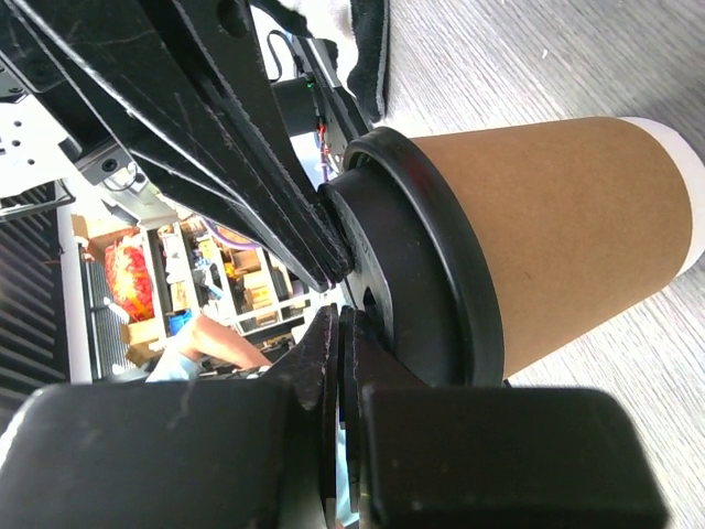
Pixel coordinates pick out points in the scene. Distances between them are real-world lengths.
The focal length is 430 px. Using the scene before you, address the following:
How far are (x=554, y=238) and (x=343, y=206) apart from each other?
0.054 metres

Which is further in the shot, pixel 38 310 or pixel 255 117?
pixel 38 310

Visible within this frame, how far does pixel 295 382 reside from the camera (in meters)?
0.080

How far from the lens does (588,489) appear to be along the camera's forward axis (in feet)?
0.098

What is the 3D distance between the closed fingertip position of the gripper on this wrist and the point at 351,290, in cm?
0.9

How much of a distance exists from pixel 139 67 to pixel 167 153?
3.9 cm

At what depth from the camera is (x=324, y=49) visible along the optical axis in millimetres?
468

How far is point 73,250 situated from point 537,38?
4.407 metres

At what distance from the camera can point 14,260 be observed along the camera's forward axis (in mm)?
3219

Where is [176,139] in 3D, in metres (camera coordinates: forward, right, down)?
(0.111, -0.046, -0.032)

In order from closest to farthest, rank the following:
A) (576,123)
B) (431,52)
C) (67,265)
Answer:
(576,123), (431,52), (67,265)

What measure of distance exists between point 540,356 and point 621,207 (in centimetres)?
4.5

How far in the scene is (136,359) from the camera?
141.75 inches

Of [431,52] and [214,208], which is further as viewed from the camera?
[431,52]

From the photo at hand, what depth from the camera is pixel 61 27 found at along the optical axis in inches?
3.66

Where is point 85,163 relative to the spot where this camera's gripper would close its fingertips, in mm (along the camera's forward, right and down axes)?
(2, -92, -53)

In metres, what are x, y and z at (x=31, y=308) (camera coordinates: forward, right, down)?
(3.244, -2.455, 0.334)

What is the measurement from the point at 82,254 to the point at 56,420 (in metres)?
4.538

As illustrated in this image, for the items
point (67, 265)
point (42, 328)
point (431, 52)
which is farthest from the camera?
point (67, 265)

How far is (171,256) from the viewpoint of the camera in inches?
151.28

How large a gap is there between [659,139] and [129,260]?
4191 mm

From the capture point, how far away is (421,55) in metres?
0.265

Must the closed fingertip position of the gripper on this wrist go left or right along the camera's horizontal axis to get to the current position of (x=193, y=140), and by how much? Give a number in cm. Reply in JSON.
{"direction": "left", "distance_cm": 4.0}

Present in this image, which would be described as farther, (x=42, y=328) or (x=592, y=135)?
(x=42, y=328)

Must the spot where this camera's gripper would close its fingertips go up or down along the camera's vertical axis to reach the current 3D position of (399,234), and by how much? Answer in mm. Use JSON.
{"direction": "up", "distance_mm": 25}

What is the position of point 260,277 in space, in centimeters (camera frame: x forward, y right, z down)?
(378.0, -82.0, 11.4)

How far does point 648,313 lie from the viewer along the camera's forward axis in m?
0.161
